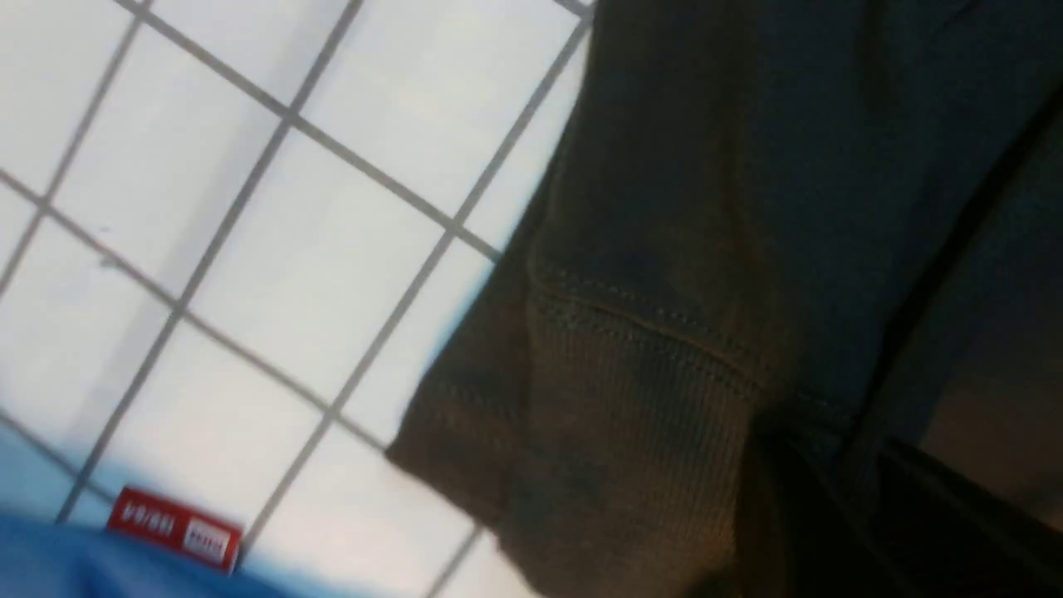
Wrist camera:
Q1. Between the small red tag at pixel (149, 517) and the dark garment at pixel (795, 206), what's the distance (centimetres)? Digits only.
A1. 13.9

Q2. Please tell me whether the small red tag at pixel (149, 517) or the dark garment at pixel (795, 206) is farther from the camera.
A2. small red tag

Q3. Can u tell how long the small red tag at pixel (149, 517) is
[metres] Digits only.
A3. 0.028

